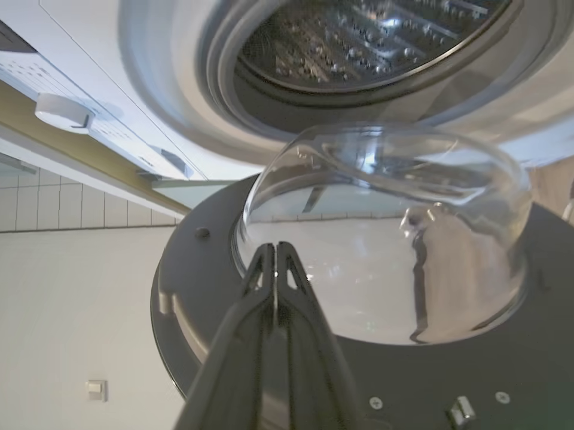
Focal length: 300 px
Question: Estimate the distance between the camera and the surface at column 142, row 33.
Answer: 204 millimetres.

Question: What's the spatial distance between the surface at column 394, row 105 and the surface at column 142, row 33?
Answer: Somewhere around 330 millimetres.

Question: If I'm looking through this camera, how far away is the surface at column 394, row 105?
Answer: 413 millimetres from the camera.

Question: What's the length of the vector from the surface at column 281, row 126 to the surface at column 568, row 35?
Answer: Roughly 279 millimetres.

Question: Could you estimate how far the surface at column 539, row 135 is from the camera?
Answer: Looks like 393 millimetres.

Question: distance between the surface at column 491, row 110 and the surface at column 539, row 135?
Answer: About 104 millimetres apart.

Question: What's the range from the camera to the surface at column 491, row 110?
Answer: Close to 353 millimetres.

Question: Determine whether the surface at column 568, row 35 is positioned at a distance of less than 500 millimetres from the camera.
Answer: yep

